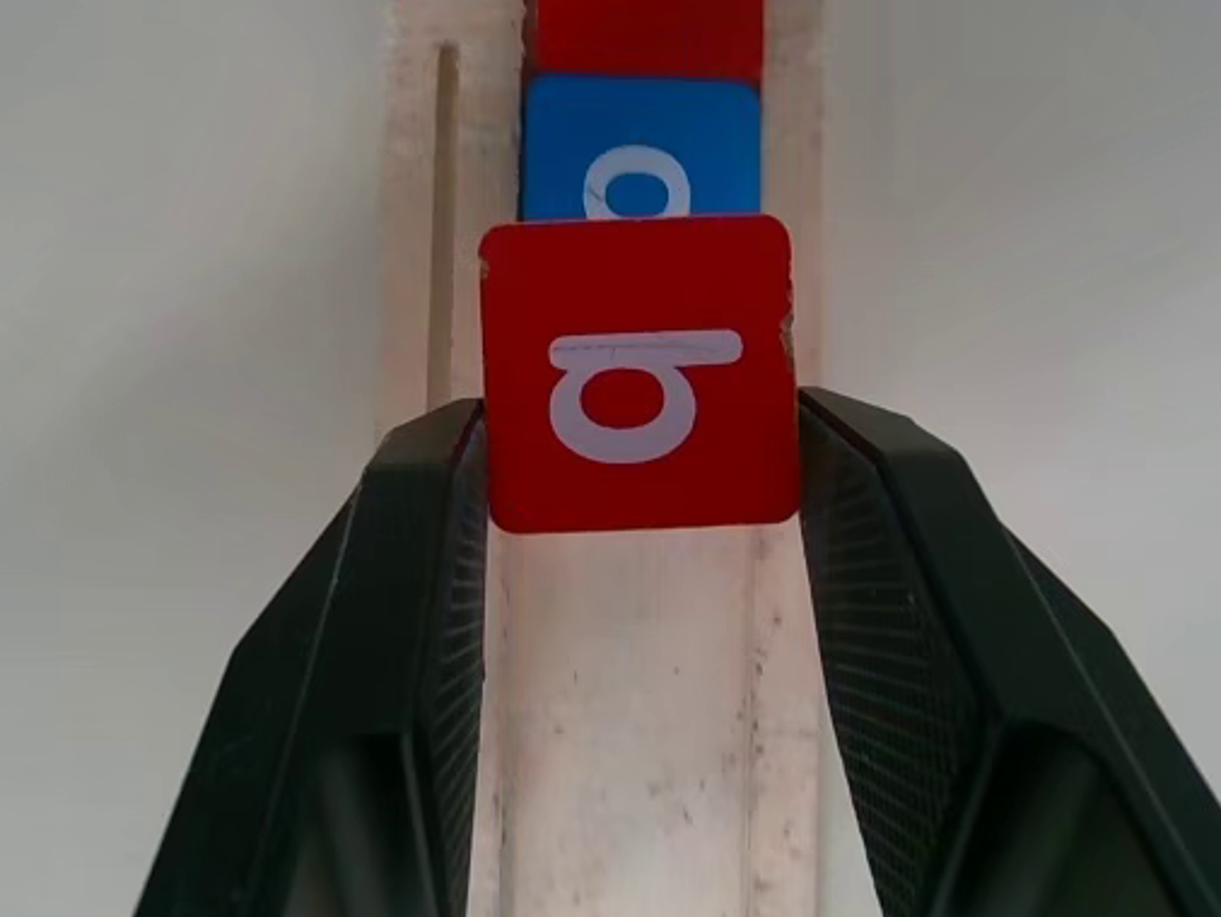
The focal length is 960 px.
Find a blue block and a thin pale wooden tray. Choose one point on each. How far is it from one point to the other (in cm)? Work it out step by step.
Blue block: pixel (618, 148), depth ≈ 12.4 cm
Thin pale wooden tray: pixel (650, 708), depth ≈ 13.4 cm
Offset in the image plane ≈ 7.7 cm
Depth offset = 13.4 - 12.4 = 1.0 cm
Distance = √(offset in the image plane² + depth offset²) = √(7.7² + 1.0²) = 7.8 cm
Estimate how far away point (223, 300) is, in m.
0.14
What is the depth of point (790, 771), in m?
0.14
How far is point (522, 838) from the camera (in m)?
0.13
